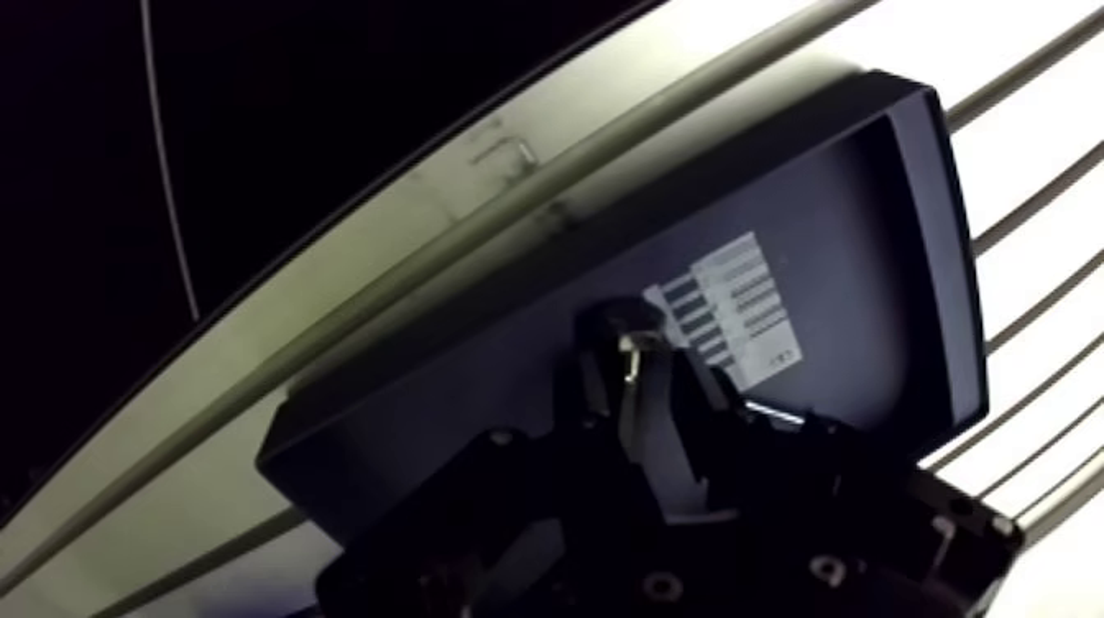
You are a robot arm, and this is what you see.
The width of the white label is 0.03 m.
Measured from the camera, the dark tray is 0.17 m away.
